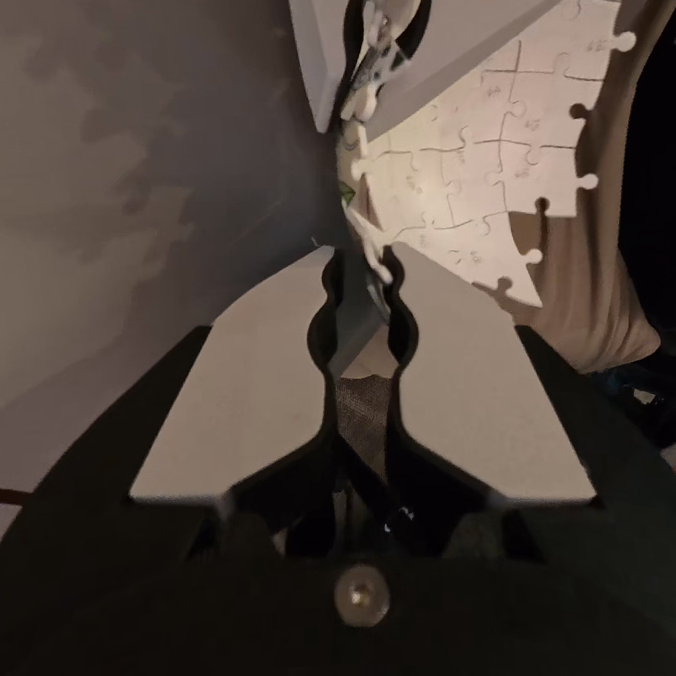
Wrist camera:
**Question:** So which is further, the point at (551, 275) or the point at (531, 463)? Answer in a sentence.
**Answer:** The point at (551, 275) is deeper.

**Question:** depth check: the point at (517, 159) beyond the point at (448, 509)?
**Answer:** Yep.

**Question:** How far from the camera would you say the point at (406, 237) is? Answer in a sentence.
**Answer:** I'd estimate 6.3 inches.

